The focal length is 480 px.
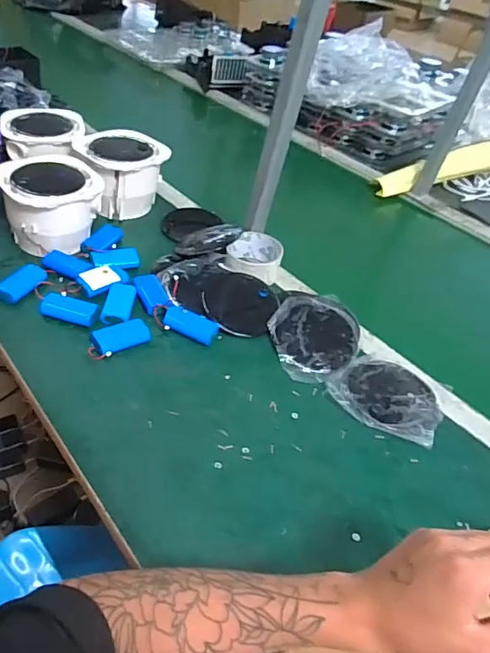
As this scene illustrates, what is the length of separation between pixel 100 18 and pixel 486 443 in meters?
2.29

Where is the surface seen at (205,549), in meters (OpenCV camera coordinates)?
(-0.037, 0.199, 0.418)

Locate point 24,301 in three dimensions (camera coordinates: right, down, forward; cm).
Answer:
(-29.2, -3.2, 59.7)

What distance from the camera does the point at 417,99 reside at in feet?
3.73

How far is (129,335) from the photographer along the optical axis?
57.8 centimetres

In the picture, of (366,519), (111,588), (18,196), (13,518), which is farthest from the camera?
(13,518)

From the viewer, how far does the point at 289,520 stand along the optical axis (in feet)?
1.50

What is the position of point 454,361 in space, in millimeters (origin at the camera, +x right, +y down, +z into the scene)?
(425, 80, 1113)

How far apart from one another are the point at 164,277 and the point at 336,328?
247 mm

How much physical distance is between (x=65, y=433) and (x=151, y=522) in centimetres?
13.1

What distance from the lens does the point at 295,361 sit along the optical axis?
24.79 inches

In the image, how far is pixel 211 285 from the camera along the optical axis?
691mm

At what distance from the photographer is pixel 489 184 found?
1.13 m

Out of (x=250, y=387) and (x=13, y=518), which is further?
(x=13, y=518)

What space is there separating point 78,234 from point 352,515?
0.53 metres

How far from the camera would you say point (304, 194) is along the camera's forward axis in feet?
3.76

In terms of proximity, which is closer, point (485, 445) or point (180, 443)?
point (180, 443)

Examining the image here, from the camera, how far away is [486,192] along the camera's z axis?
1.11 m

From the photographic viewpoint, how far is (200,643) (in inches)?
12.59

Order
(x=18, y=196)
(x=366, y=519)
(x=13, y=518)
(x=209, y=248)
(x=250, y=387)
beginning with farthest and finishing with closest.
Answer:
(x=13, y=518) → (x=209, y=248) → (x=18, y=196) → (x=250, y=387) → (x=366, y=519)

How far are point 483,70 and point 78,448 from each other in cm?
89.8

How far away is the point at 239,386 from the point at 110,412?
156 millimetres

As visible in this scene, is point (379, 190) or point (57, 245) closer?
point (57, 245)
